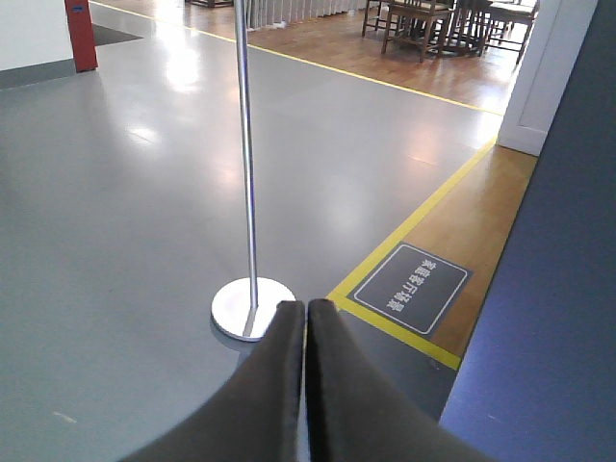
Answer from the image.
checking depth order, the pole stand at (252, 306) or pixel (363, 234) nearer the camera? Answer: pole stand at (252, 306)
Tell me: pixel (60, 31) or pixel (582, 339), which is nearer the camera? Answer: pixel (582, 339)
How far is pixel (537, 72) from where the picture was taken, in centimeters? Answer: 261
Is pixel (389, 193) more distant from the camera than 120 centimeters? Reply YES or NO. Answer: YES
